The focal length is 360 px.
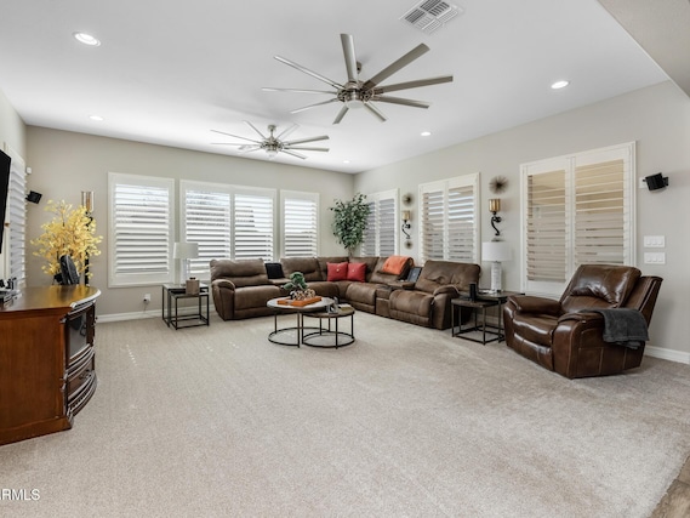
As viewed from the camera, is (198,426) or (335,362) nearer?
(198,426)

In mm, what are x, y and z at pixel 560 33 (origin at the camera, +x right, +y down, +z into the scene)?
(1739, -1818, 2945)

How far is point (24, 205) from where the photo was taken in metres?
4.92

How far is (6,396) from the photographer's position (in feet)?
7.43

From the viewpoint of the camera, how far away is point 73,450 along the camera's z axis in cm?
215

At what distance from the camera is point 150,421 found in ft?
8.22

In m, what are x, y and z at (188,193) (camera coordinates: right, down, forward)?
(-2.77, -1.16, 6.41)

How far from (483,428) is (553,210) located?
3.54 m

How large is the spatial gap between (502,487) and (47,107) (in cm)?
600

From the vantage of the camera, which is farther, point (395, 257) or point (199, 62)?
point (395, 257)

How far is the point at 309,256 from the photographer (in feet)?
25.6

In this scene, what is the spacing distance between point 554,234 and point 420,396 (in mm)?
3204

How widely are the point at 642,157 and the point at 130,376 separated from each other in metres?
5.78

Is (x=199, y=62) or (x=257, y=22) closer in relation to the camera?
(x=257, y=22)

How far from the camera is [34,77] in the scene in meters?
3.68

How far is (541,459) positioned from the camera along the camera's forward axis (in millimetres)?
2090

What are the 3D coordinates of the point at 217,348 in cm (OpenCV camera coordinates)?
(-151, 106, 428)

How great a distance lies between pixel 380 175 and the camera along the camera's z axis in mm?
7897

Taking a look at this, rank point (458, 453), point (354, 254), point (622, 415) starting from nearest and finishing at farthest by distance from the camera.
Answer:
point (458, 453), point (622, 415), point (354, 254)

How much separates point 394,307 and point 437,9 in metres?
4.22

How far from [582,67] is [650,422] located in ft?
10.3

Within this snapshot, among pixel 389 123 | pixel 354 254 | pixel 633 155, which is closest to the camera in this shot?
pixel 633 155

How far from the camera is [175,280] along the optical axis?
20.7ft
